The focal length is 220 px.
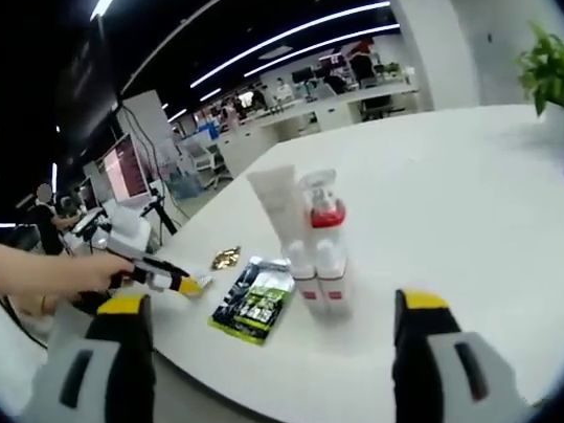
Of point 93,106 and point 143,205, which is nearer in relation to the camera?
point 93,106

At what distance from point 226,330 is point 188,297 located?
13.5 cm

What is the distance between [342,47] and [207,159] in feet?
13.31

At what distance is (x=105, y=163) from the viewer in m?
0.70

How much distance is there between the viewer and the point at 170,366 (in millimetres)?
245

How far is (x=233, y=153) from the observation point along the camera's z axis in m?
2.98

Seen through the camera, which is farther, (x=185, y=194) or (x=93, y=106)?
(x=185, y=194)

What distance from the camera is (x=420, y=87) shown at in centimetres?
209.7

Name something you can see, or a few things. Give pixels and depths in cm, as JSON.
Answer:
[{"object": "red collar", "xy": [321, 203], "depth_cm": 22.6}]

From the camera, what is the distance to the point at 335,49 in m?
4.03

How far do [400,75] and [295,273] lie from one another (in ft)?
17.06

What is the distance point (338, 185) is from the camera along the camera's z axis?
550 mm

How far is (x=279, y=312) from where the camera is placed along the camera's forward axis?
0.29m

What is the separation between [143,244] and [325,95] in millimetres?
3762

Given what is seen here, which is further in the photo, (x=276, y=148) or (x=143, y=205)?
(x=276, y=148)

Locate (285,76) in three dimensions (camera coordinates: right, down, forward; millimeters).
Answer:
(107, -3291, 4667)

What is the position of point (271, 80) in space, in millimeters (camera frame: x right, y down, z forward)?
(-235, -3272, 4777)

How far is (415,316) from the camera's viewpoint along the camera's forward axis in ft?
0.22
